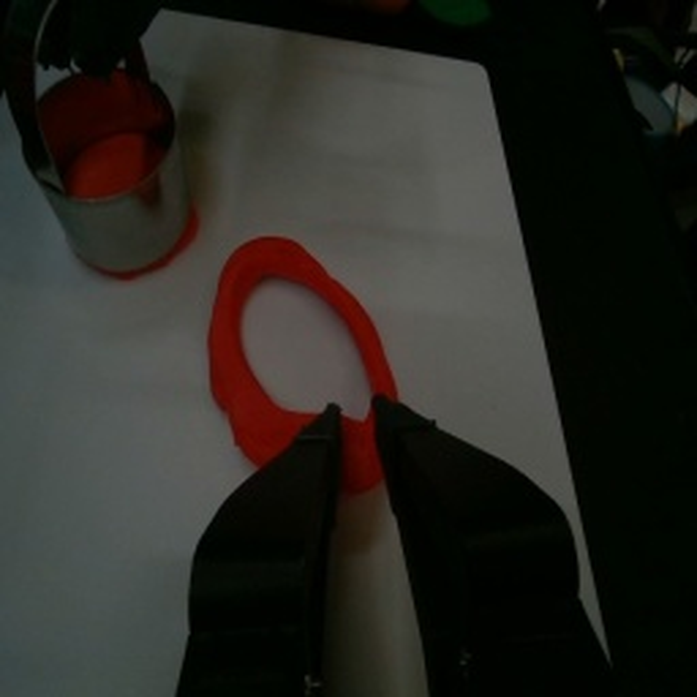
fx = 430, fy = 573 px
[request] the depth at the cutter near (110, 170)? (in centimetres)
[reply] 17
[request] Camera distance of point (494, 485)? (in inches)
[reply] 3
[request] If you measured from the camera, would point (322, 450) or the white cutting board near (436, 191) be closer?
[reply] point (322, 450)
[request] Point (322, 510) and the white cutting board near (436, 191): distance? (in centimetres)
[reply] 17
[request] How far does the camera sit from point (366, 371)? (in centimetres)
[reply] 18
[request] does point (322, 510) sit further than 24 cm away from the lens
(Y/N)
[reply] N
